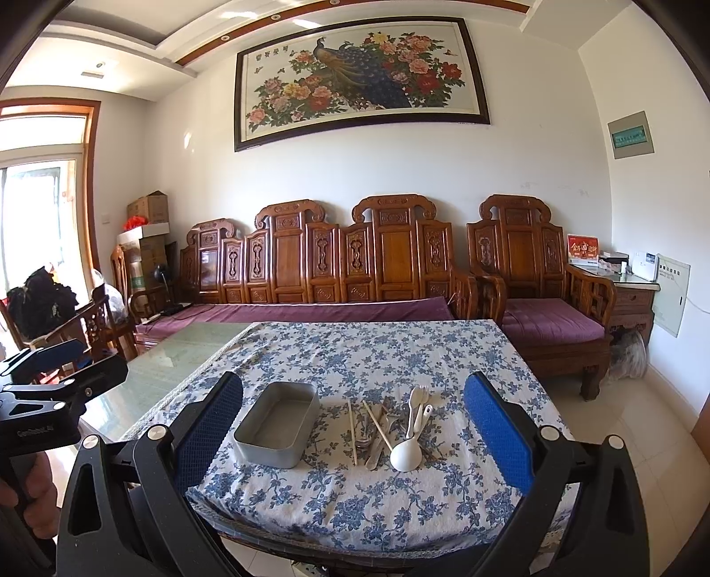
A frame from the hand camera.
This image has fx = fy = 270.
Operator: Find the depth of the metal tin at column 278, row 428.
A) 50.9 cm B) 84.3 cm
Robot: A
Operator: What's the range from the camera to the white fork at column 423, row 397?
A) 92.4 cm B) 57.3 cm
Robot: B
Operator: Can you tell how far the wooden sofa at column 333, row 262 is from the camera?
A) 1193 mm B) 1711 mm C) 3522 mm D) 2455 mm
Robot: B
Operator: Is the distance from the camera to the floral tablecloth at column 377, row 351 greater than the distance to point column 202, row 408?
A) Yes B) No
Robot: A
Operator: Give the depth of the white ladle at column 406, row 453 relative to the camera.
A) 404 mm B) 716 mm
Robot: A
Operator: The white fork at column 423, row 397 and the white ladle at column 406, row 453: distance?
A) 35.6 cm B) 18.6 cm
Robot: B
